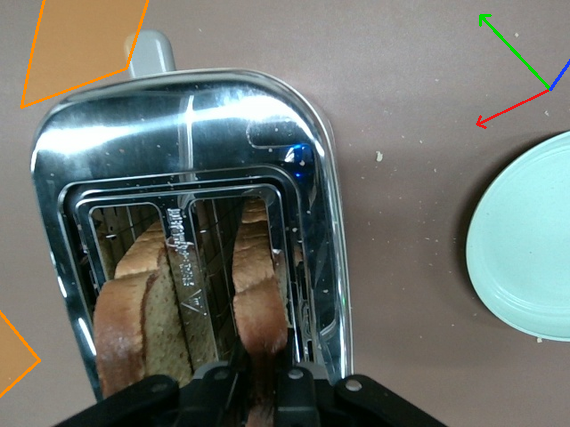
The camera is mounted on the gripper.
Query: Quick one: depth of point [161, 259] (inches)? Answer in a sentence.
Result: As far as I can tell, point [161, 259] is 6in from the camera.
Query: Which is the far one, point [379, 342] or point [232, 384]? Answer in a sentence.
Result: Between point [379, 342] and point [232, 384], the more distant from the lens is point [379, 342].
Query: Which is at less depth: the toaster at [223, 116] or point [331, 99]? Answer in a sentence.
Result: The nearer to the camera, of the toaster at [223, 116] and point [331, 99], is the toaster at [223, 116].
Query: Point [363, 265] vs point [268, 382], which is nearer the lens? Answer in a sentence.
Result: Of point [268, 382] and point [363, 265], the one nearer the lens is point [268, 382].
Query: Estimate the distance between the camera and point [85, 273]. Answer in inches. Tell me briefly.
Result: The distance between the lens and point [85, 273] is 7in.
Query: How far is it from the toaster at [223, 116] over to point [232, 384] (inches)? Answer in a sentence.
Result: Taking depth into account, the toaster at [223, 116] and point [232, 384] are 4in apart.
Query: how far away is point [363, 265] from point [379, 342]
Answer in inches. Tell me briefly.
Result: Point [363, 265] lies at a distance from point [379, 342] of about 4in.
